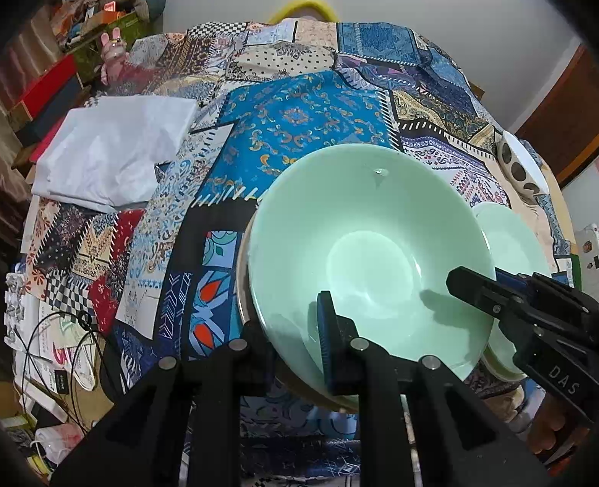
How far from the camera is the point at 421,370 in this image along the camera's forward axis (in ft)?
0.20

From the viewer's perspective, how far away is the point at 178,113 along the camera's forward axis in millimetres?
379

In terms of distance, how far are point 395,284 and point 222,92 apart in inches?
17.34

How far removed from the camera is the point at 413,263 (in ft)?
0.50

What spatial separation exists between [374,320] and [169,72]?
2.703 ft

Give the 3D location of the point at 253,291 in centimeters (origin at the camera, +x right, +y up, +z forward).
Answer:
(-1.8, -1.8, 8.7)

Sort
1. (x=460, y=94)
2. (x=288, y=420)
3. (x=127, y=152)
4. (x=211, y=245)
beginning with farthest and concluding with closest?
(x=460, y=94)
(x=127, y=152)
(x=211, y=245)
(x=288, y=420)

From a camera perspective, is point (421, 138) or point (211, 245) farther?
point (421, 138)

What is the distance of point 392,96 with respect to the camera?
293 millimetres

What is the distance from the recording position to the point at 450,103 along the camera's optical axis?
37.6 cm

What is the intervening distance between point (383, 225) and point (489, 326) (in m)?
0.10

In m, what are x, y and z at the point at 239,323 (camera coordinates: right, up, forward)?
(-0.040, -0.053, 0.146)

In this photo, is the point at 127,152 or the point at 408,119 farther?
the point at 127,152

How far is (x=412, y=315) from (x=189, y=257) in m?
0.17

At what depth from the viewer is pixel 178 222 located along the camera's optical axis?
0.654ft

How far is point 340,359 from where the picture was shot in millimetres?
74

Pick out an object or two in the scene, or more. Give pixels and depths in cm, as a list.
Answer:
- folded white cloth [113, 150]: 35.0 cm
- patchwork quilt [300, 120]: 24.0 cm

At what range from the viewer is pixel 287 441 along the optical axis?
0.15 meters
